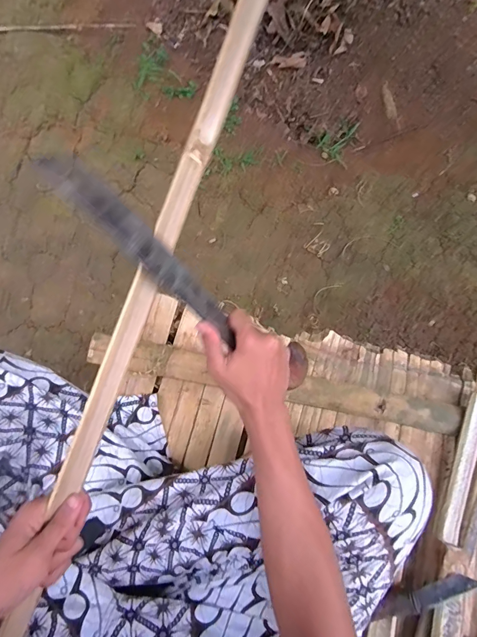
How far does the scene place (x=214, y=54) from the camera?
1.356 meters

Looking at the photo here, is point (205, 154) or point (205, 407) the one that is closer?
point (205, 154)

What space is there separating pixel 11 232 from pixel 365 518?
4.112 ft

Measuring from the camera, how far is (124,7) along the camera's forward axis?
1467 millimetres

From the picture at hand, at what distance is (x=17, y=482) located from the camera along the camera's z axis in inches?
17.72

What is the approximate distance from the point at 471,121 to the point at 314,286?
2.760 ft

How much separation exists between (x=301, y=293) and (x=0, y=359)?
795 mm

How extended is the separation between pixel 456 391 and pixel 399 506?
269 mm

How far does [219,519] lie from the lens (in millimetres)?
409

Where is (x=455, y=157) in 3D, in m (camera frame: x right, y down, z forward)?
(0.732, -0.544, 1.227)

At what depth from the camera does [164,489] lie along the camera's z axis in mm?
435

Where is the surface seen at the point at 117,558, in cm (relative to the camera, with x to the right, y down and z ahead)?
(-13.6, 27.0, 41.0)

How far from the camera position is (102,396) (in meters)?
0.345

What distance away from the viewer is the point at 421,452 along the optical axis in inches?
21.12

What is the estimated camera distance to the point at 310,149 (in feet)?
4.092

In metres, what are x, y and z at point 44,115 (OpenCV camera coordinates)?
(-0.683, -0.713, 1.277)

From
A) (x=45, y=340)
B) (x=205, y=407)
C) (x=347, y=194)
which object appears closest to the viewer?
(x=205, y=407)

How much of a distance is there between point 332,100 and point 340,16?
0.295m

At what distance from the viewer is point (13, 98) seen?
1303 mm

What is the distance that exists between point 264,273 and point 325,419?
0.630m

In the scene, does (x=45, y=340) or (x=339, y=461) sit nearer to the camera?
(x=339, y=461)

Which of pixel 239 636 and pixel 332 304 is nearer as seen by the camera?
pixel 239 636

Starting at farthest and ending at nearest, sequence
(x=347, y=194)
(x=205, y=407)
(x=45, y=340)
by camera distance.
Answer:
(x=347, y=194)
(x=45, y=340)
(x=205, y=407)
